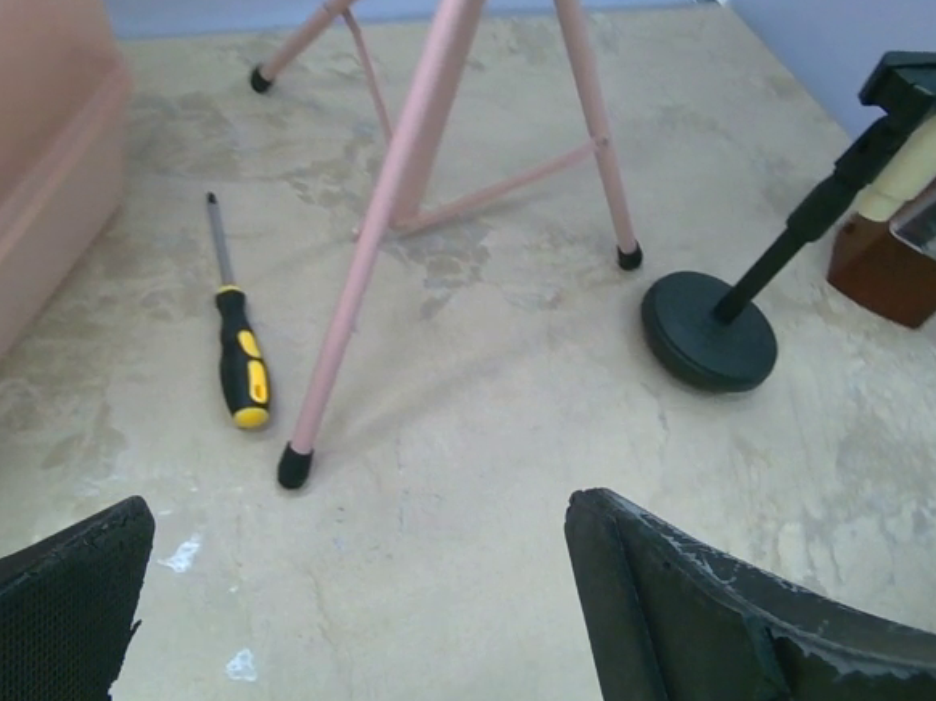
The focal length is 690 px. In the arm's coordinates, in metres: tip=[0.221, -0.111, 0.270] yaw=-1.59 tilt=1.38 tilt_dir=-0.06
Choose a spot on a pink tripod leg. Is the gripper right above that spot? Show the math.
Pink tripod leg: pixel (597, 108)
Where the gripper would land: (289, 685)
Offset right in the picture ~ 0.151 m
Offset up in the picture ~ 0.315 m
Picture right, in the arm's axes = (cos(yaw), sin(yaw)) = (cos(-1.59), sin(-1.59)) = (-0.019, -1.000)
Picture up, in the arm's axes = (-sin(yaw), cos(yaw)) = (1.000, -0.019)
Move = offset right * picture right + offset up * picture up = 0.151 * (-0.019, -1.000) + 0.315 * (1.000, -0.019) = (0.312, -0.157) m
New position = tip + move = (0.221, -0.111) + (0.312, -0.157) = (0.533, -0.268) m
Length of the move = sqrt(0.312**2 + (-0.157)**2) = 0.349 m
Lined up (within 0.02 m)? 0.349 >= 0.02, so no
